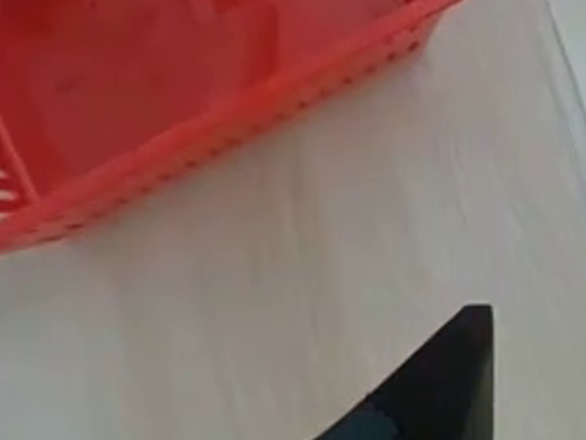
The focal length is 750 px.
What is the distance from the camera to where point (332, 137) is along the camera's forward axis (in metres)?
0.375

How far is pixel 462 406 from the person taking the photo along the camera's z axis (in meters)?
0.070

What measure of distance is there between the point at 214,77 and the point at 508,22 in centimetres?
14.9

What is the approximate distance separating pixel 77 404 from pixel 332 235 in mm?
145

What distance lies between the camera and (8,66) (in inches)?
16.25

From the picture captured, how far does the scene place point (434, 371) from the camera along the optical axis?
7.9 cm

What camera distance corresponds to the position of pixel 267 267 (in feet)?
1.234

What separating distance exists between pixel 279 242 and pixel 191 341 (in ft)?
0.208

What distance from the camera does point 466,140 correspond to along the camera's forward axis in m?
0.360

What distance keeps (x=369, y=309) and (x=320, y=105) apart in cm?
10.4

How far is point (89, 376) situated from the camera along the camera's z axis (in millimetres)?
391

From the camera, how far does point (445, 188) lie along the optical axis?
36.0cm

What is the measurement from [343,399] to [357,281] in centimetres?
5.6

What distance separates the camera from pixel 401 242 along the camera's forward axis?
362mm

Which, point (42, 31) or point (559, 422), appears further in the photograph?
point (42, 31)

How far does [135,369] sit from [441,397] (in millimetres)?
330

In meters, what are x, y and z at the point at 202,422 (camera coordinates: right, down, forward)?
(-0.040, 0.096, 0.376)

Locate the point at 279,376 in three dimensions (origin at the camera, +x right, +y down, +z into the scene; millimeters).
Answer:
(-5, 75, 370)

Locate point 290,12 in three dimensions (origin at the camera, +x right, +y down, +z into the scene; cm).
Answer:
(0.0, -10.4, 38.3)
